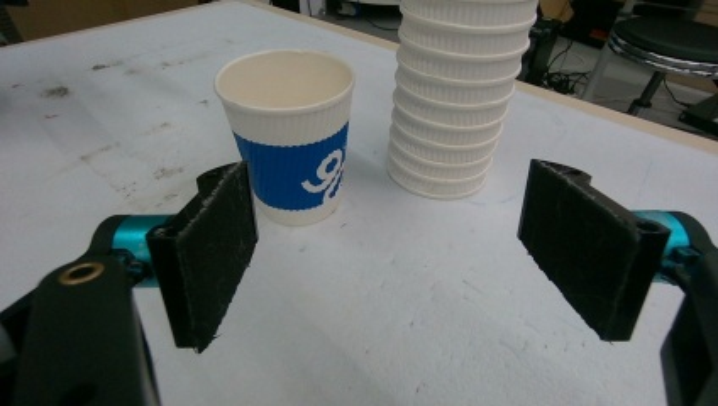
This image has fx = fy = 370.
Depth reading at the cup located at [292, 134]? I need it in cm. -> 19.1 centimetres.
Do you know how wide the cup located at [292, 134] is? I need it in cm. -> 6.3 centimetres.
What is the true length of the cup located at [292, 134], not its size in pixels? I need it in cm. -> 11.0 centimetres.
